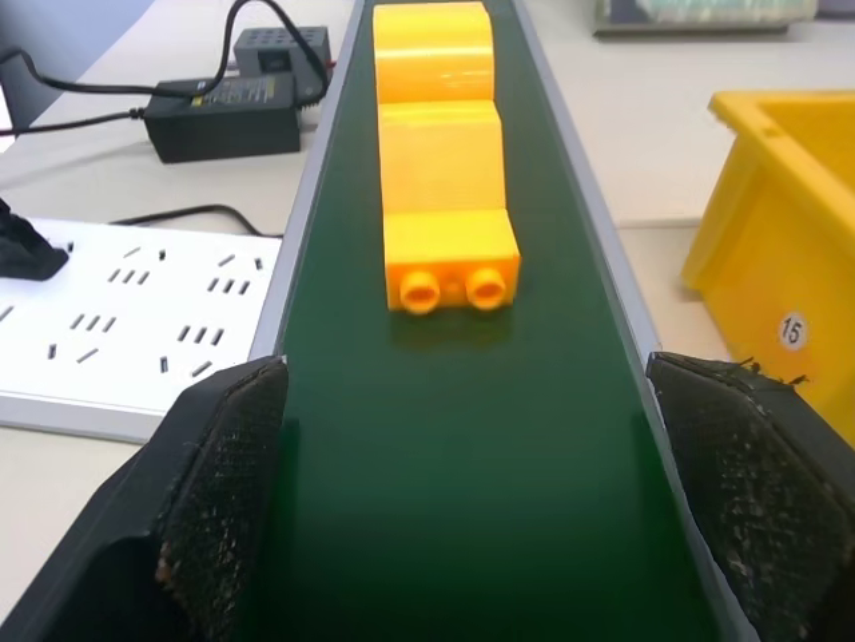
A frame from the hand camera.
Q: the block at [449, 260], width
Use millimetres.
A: About 30 millimetres
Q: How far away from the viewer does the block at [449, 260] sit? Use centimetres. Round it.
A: About 12 centimetres
